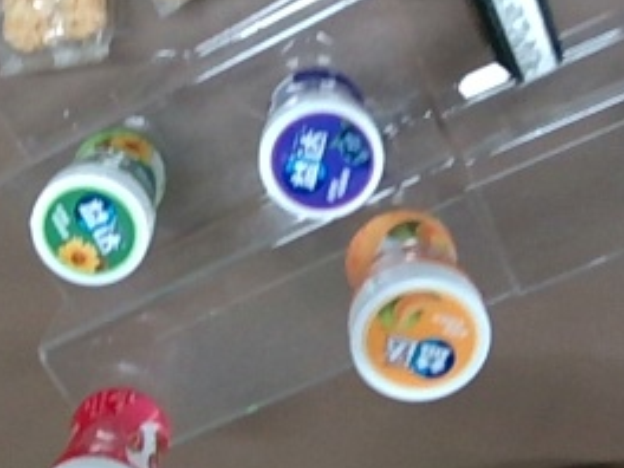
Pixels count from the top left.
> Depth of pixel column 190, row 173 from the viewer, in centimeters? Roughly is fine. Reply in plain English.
The camera sees pixel column 190, row 173 at a depth of 58 cm.
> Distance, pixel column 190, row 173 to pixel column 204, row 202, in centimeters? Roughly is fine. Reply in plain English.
The distance separating pixel column 190, row 173 and pixel column 204, row 202 is roughly 2 cm.
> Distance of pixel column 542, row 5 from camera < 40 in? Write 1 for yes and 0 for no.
1
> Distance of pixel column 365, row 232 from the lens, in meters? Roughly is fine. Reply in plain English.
From where the picture was taken, pixel column 365, row 232 is about 0.42 m away.
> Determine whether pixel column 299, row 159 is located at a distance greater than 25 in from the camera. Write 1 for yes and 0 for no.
0
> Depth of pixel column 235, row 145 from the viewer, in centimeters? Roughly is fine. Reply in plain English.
Seen from the camera, pixel column 235, row 145 lies at a depth of 57 cm.
